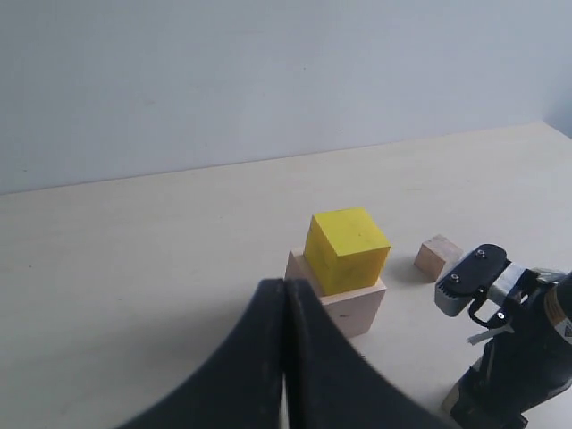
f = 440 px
(1) What would you say the width of the yellow cube near (346, 249) is?
Options: 14.8cm | 24.3cm | 9.0cm | 39.9cm
Solution: 9.0cm
(2) Who is nearer to the camera, the yellow cube near (346, 249) or the medium grainy wood cube near (438, 256)?
Options: the yellow cube | the medium grainy wood cube
Solution: the yellow cube
